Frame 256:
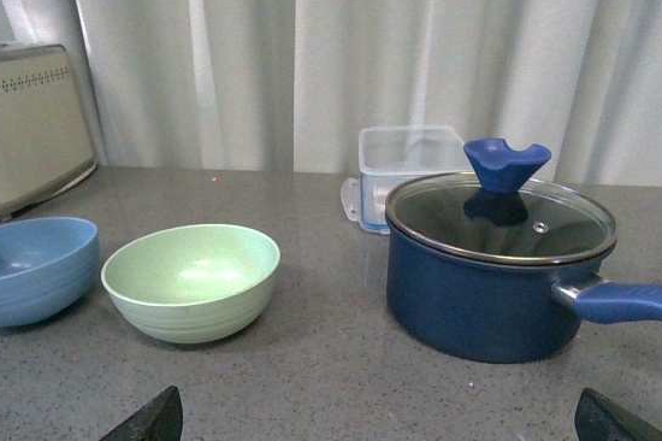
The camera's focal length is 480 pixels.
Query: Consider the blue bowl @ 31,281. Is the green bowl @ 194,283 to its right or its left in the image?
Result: right
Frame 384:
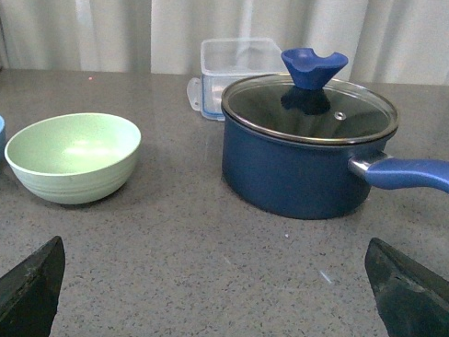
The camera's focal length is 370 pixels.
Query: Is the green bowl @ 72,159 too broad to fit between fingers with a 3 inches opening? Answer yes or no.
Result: Yes.
